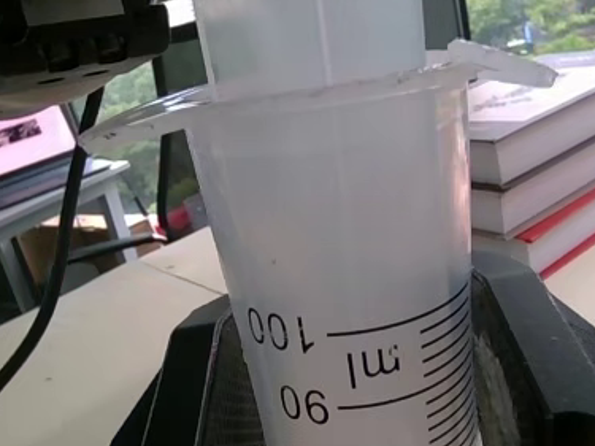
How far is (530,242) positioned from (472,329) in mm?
330

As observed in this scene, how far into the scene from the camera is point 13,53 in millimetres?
117

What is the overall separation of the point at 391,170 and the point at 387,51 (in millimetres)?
13

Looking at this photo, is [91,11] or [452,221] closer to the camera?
[452,221]

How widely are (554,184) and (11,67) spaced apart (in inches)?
14.04

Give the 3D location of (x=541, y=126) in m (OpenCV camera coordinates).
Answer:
(0.149, -0.059, 0.386)

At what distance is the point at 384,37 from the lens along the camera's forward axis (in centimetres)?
7.0

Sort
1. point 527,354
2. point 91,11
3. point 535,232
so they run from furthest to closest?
point 535,232 > point 91,11 > point 527,354

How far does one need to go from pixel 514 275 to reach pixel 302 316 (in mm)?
30

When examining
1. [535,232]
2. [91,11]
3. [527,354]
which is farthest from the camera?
[535,232]

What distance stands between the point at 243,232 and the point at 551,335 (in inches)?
1.45

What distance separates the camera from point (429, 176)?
7.2 centimetres

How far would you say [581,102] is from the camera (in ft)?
1.307

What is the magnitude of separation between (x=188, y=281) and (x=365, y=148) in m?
0.497

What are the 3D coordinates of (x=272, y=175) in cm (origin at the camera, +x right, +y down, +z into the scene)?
(-0.3, -0.5, 7.0)

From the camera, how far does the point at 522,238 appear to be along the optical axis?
15.43 inches

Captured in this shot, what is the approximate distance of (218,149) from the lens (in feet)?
0.239

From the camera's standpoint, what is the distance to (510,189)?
0.384 meters

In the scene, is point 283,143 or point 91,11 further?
point 91,11

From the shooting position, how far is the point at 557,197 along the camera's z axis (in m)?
0.407

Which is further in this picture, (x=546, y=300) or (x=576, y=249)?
(x=576, y=249)

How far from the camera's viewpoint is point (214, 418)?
70mm

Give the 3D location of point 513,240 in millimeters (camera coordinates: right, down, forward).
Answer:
(136, 11, 397)
